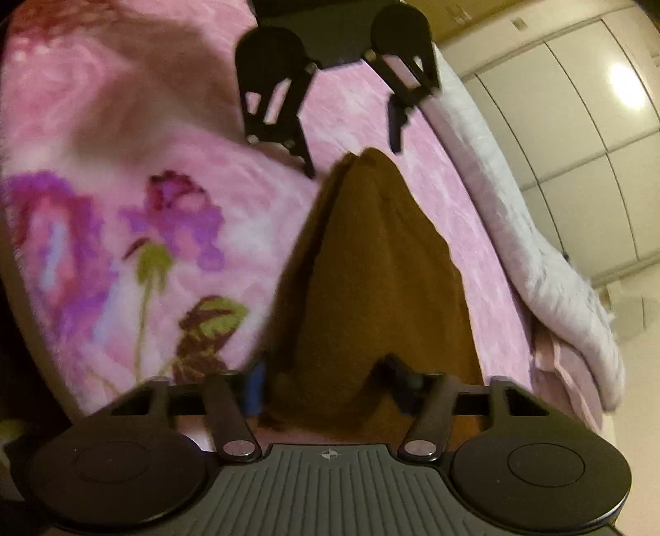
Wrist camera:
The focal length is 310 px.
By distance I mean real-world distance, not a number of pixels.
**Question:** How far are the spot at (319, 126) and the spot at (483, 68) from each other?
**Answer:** about 1735 millimeters

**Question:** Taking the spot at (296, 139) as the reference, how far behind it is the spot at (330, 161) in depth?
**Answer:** about 60 millimeters

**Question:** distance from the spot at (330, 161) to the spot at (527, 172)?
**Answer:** about 1658 millimeters

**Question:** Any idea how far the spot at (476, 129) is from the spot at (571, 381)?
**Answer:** about 662 millimeters

